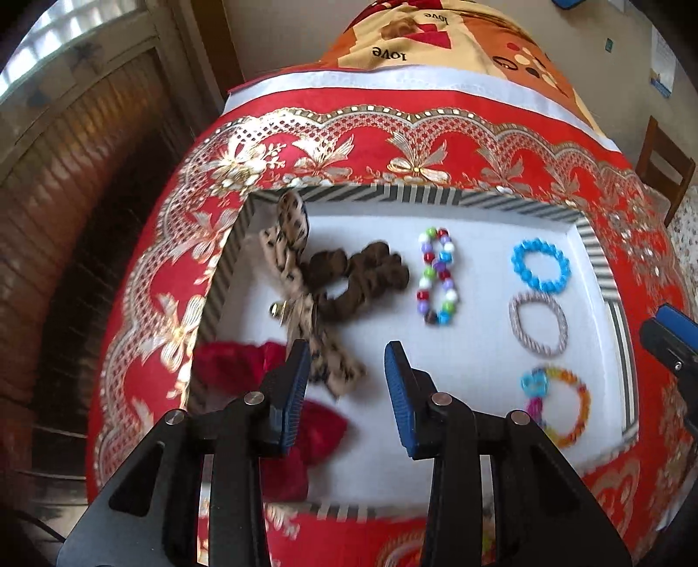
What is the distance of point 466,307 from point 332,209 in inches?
5.44

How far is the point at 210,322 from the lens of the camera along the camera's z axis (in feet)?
0.54

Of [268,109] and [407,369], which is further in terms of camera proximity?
[268,109]

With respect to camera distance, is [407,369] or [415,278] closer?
[407,369]

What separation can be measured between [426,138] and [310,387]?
28.0cm

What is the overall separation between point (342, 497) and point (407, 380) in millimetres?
112

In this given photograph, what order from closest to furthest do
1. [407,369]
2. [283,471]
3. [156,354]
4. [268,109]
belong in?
1. [407,369]
2. [283,471]
3. [156,354]
4. [268,109]

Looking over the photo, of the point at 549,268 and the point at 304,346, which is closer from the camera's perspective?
the point at 304,346

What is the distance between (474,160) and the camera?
264 mm

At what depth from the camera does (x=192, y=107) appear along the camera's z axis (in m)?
0.43

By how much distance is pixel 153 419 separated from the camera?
16.0cm

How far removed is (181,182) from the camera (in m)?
0.29

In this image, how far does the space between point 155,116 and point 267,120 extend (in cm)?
28.8

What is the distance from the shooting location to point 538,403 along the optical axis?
0.462 ft

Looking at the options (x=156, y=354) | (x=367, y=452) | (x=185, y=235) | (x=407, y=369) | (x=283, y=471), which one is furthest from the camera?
(x=185, y=235)

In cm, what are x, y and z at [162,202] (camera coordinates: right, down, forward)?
(-23.7, -10.8, 27.9)

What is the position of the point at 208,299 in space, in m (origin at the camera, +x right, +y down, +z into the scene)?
(-0.093, 0.010, 0.166)

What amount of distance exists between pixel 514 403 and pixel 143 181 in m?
0.60

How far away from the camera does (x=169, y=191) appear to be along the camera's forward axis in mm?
284

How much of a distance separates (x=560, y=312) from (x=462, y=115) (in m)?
0.26

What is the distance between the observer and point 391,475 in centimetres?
13.7

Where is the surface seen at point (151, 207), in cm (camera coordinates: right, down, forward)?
(-36.3, -14.6, 39.3)

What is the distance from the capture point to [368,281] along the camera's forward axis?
17.7 cm
